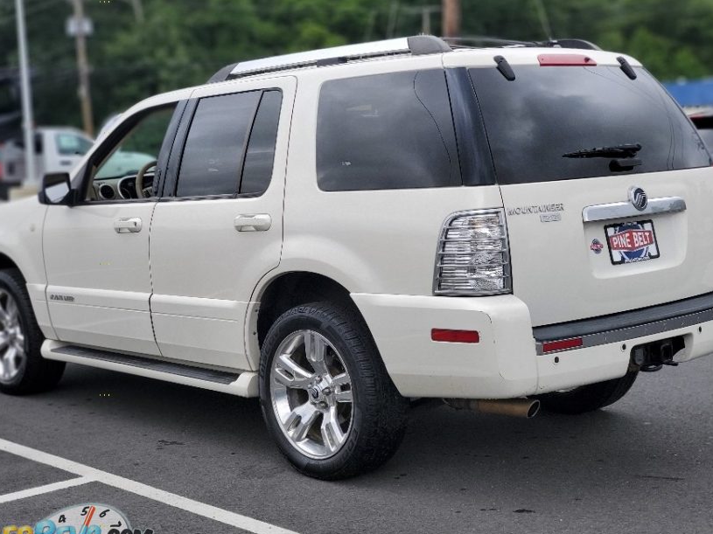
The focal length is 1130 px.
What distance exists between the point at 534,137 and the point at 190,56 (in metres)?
60.9

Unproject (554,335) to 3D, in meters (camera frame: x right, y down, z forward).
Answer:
(0.80, 0.27, 4.53)

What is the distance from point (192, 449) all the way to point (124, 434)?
1.81 feet

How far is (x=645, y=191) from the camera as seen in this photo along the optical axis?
16.3 ft

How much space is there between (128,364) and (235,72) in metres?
1.69

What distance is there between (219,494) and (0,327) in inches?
117

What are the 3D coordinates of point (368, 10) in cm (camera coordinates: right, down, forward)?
(78, -1643, 7221)

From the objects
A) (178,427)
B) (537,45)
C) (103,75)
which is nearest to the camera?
(537,45)

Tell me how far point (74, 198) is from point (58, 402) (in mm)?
1357

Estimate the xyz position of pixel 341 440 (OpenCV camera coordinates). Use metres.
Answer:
(-0.07, 0.77, 5.00)

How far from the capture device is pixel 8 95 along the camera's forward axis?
86.5ft

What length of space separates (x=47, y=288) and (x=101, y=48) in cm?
5974

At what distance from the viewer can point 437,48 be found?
4.88 meters

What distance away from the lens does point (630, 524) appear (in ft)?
14.4

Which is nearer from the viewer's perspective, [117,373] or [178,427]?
[178,427]

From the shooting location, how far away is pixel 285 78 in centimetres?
537

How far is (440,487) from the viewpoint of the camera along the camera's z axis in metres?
4.96

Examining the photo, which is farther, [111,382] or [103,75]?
[103,75]

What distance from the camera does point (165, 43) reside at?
61.4 m

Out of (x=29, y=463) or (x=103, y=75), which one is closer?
(x=29, y=463)

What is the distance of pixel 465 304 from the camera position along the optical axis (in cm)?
447

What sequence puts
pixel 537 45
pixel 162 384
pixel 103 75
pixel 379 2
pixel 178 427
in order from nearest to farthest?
pixel 537 45, pixel 178 427, pixel 162 384, pixel 103 75, pixel 379 2

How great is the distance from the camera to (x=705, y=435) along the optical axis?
18.7 feet
